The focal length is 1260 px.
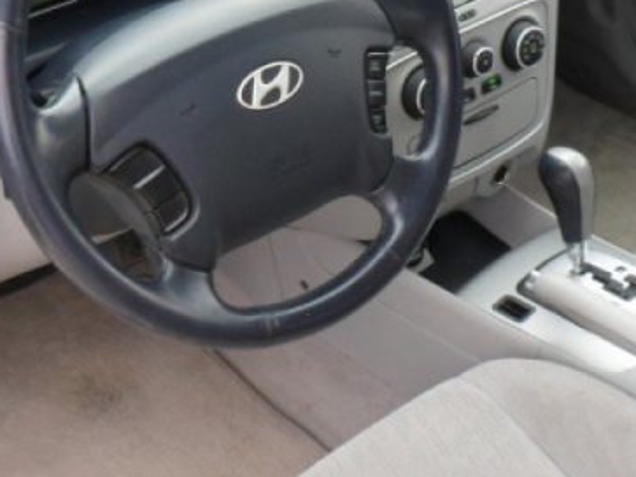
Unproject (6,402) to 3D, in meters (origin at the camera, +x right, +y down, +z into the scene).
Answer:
(-0.52, 0.27, 2.11)

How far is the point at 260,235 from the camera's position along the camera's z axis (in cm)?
130

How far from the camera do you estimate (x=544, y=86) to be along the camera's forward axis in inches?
77.9

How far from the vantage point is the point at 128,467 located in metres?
2.04

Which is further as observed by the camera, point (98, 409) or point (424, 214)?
point (98, 409)

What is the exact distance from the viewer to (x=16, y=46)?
1.07 m

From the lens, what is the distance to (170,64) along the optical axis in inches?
45.8

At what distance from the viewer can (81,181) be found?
4.12 feet

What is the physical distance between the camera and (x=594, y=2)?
273 centimetres

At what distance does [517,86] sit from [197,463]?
785 millimetres

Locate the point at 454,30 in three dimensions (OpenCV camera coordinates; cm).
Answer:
(15, -23, 136)

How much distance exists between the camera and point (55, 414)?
2104mm

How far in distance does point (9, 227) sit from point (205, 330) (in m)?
0.44

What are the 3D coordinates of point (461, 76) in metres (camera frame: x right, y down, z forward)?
(0.16, -0.18, 1.37)

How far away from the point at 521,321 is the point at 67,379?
2.81 feet

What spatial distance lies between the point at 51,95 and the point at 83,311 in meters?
1.14

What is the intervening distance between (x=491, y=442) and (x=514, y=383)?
9cm

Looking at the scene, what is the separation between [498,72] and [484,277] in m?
0.32

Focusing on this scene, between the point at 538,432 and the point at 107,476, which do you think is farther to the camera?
the point at 107,476

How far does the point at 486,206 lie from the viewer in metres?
1.97

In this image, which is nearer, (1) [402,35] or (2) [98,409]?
(1) [402,35]
